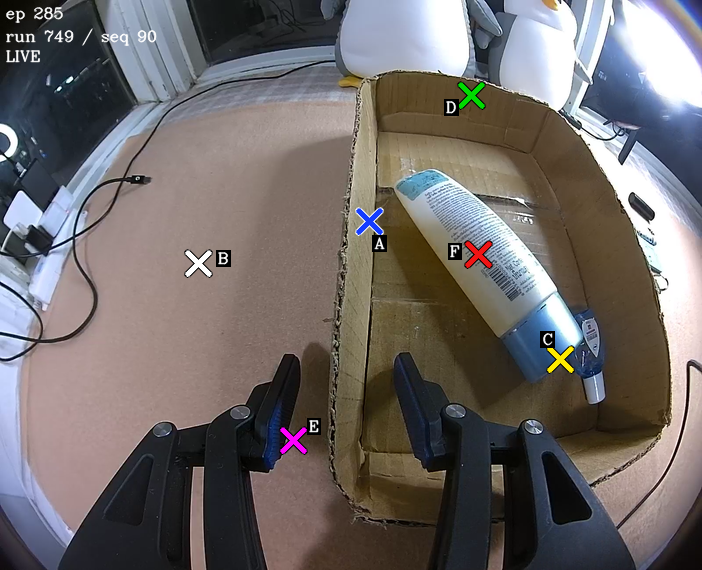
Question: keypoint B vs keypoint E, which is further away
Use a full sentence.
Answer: Checking keypoint B against keypoint E, the farther from the camera turns out to be keypoint B.

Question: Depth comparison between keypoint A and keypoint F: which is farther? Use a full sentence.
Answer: Between keypoint A and keypoint F, the one lying at greater depth is keypoint A.

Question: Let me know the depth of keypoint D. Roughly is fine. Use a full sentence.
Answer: Judging by eye, keypoint D is 16cm from the camera.

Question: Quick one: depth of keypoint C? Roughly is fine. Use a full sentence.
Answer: The camera depth at keypoint C is 9cm.

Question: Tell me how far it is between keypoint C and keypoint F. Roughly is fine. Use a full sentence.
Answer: A straight line from keypoint C to keypoint F would be 7cm long.

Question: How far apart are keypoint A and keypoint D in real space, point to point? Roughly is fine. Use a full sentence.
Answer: The direct distance between keypoint A and keypoint D works out to 16cm.

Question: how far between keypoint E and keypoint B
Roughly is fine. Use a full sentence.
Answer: As the crow flies, keypoint E to keypoint B is 13cm.

